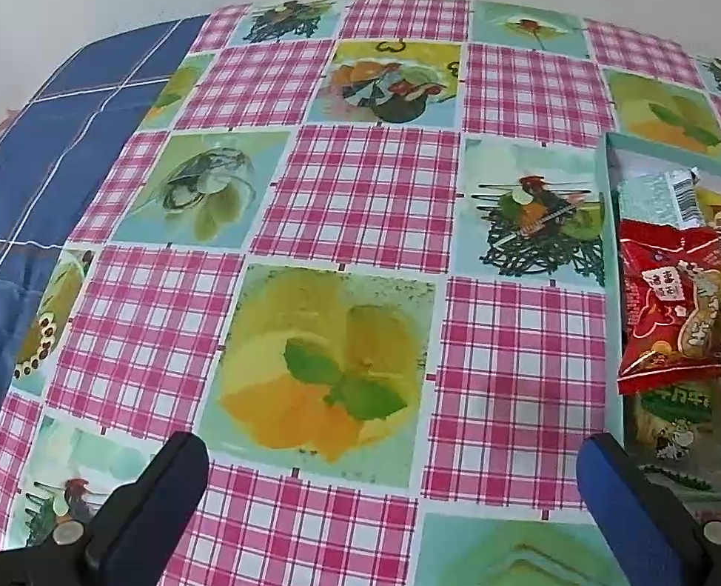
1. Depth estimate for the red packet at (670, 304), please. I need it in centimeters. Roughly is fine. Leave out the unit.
17
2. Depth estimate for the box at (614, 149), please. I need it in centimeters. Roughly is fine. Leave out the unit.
27
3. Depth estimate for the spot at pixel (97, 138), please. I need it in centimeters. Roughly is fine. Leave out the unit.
39
